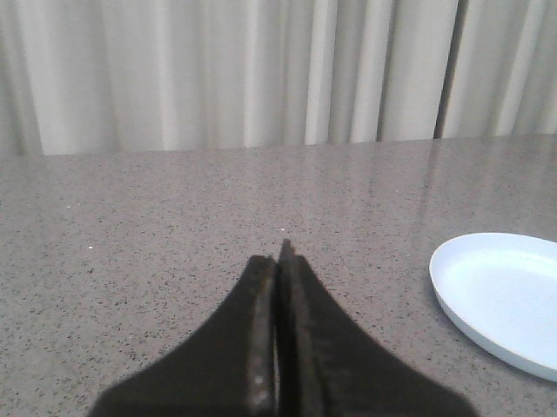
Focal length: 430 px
> Find the depth of pixel x=365, y=379.
~62 millimeters
> closer one? pixel x=244, y=103 / pixel x=421, y=314
pixel x=421, y=314
> Which is closer to where the photo was taken from, pixel x=136, y=42 or pixel x=83, y=235?
pixel x=83, y=235
> Is pixel x=520, y=278 nearer than 900 millimeters to the camera or not? Answer yes or no.
yes
> From where this photo was taken, how far away is pixel x=25, y=37?
~602 millimeters
